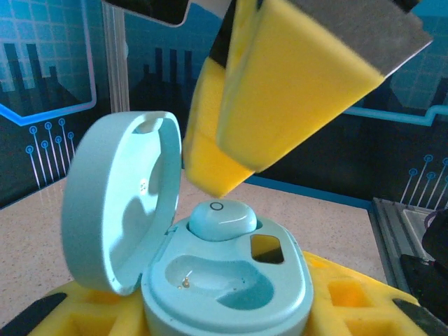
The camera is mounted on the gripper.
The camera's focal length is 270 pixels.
* **width (the seated earbud) (cm):** 2.0
* **depth of the seated earbud (cm):** 7.9
